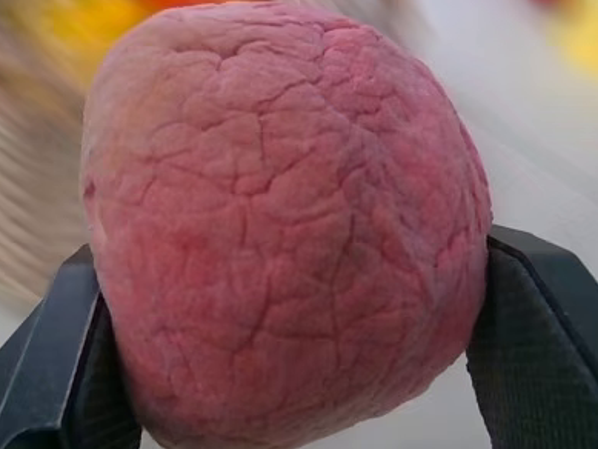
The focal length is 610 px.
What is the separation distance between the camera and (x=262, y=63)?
0.072 metres

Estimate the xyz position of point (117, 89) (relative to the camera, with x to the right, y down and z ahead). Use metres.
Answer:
(-0.022, -0.017, 0.073)

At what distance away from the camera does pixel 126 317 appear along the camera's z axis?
0.217 ft

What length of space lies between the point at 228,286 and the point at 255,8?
0.040 m

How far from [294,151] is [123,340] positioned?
0.094 feet

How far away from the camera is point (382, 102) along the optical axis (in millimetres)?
76

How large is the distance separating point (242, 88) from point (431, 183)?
0.084ft

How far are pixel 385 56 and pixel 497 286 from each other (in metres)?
0.034

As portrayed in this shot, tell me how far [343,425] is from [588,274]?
0.035m

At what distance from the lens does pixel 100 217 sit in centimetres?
6.9

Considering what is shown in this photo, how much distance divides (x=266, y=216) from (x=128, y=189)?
16 millimetres

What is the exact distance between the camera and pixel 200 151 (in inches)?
2.62

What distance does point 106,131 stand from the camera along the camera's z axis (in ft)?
0.234

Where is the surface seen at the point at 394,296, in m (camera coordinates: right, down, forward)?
(0.010, 0.008, 0.069)

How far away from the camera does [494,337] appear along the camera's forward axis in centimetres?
8.3

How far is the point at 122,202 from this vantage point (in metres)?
0.067

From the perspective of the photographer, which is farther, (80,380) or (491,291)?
(491,291)

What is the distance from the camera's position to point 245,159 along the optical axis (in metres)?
0.066

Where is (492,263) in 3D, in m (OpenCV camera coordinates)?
(0.026, 0.005, 0.083)
